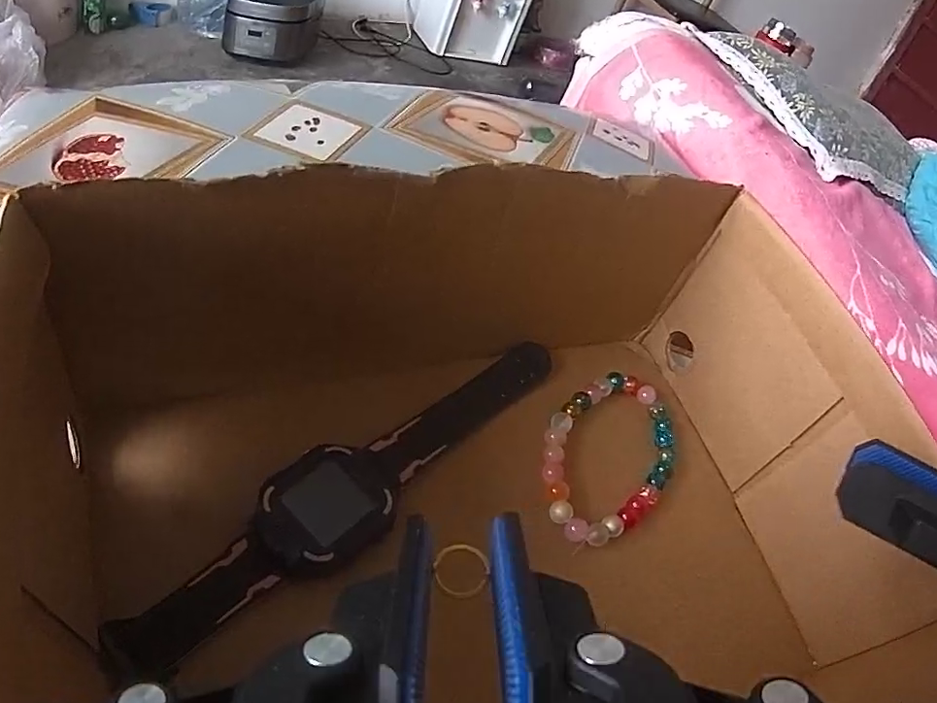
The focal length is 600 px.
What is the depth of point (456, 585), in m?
0.218
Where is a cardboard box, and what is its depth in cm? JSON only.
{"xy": [206, 333], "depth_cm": 20.2}
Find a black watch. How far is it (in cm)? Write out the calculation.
Position in the image: (330, 504)
Opposite edges: (296, 460), (359, 552)
Span in pixels = √((359 - 296)² + (552 - 460)²) = 112 px
Real span ≈ 4.1 cm
Depth = focal length × real span / span in pixels = 600 × 4.1 / 112 = 22.0 cm
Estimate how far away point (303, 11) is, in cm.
124.2
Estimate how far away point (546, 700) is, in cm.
7.1
